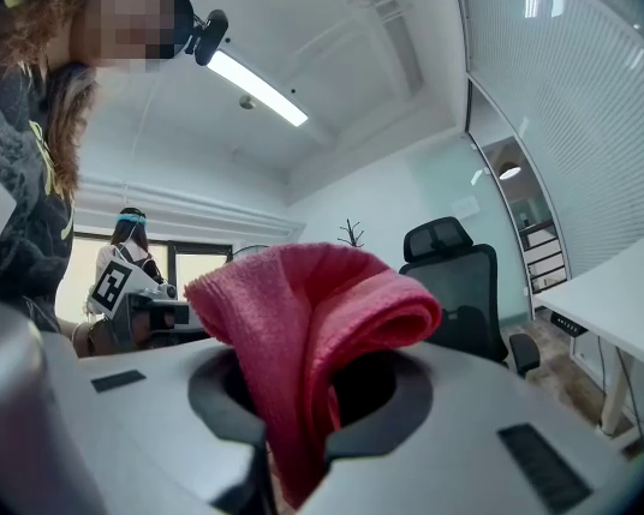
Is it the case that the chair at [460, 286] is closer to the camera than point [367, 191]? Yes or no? Yes
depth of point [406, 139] 6.9 ft
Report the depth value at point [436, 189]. 6.3 ft
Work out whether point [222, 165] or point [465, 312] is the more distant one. Point [222, 165]
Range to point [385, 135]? 7.5 ft
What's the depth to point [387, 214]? 7.5 ft
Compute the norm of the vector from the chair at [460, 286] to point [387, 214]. 5.5 ft
